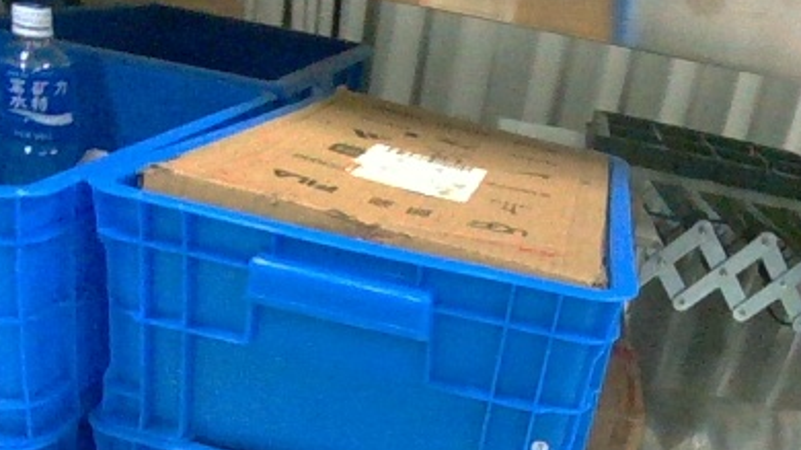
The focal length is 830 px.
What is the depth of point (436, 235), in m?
0.515
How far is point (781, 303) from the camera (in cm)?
143.4
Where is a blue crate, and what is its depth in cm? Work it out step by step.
Position in the image: (424, 375)
Edge pixels: (111, 344), (611, 344)
Size in the image = 611 − 111 = 500 px
Physical size ≈ 30.1 cm
Distance = focal length × physical size / size in the image = 830 × 30.1 / 500 = 50.0 cm
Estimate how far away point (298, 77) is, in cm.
87.9
